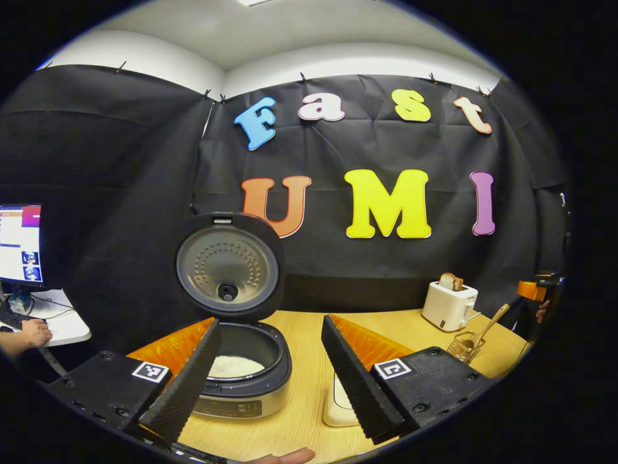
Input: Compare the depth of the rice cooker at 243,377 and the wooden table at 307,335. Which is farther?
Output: the wooden table
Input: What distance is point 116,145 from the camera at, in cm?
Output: 49.7 cm
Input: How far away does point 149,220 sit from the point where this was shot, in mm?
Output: 694 mm
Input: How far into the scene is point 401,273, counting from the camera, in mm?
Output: 725 mm
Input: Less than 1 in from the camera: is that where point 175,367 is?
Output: no
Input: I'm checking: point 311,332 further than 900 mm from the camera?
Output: no
